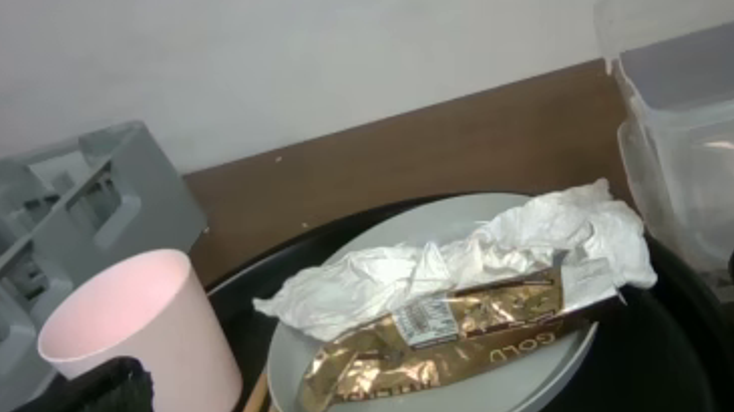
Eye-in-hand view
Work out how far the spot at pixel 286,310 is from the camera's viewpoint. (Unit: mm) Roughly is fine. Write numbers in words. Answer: Three hundred eighty-five millimetres.
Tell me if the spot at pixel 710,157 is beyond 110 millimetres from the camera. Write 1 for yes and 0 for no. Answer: 1
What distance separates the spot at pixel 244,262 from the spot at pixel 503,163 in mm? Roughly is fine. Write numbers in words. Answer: Two hundred eleven millimetres.
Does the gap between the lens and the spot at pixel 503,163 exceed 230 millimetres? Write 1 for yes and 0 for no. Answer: 1
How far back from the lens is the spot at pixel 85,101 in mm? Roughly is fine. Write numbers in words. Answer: Six hundred eighty-four millimetres.
